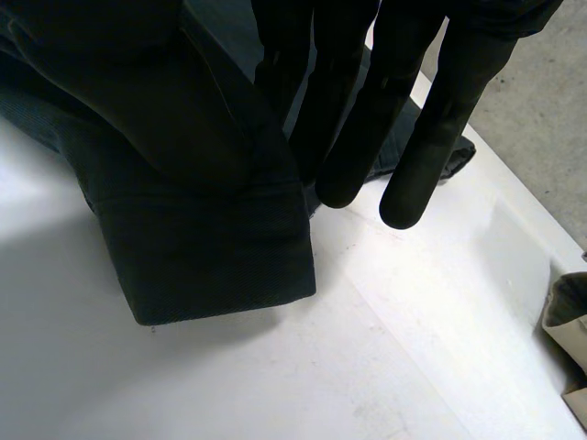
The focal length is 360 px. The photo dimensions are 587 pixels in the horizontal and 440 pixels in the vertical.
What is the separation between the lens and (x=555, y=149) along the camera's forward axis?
56.6 cm

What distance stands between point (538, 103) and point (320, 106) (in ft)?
1.926

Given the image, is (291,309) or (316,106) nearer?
(316,106)

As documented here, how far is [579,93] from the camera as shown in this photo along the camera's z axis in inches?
20.88

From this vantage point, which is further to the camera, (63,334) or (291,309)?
(291,309)

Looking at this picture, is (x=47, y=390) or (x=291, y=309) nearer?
(x=47, y=390)

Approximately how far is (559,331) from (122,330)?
0.290 meters

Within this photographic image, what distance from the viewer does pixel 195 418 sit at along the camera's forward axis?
11.5 centimetres

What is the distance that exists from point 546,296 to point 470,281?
138 mm

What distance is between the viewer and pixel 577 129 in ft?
1.783

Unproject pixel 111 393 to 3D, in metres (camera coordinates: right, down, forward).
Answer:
(-0.053, 0.052, 0.106)

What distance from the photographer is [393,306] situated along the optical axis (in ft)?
0.670

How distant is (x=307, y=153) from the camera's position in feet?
0.450

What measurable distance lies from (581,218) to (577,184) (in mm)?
57

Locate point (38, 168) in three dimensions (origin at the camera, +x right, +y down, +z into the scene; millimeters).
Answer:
(-93, -18, 132)

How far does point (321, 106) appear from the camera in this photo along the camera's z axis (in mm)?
134

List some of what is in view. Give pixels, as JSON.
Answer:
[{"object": "garment", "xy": [212, 258]}]

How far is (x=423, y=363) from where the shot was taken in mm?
192
